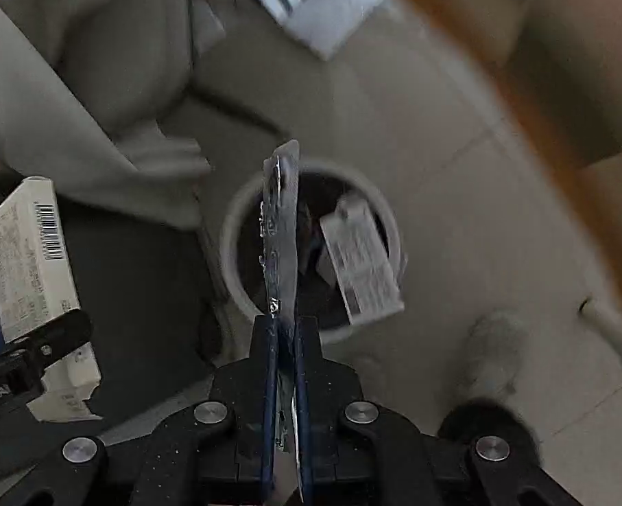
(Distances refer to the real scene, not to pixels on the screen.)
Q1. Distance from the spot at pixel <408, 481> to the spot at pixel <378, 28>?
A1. Roughly 0.876 m.

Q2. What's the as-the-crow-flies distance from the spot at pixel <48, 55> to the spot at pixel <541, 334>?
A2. 0.950 m

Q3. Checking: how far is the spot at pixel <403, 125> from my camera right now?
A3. Looks like 0.783 m.

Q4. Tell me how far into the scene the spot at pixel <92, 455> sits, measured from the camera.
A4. Looks like 0.065 m.

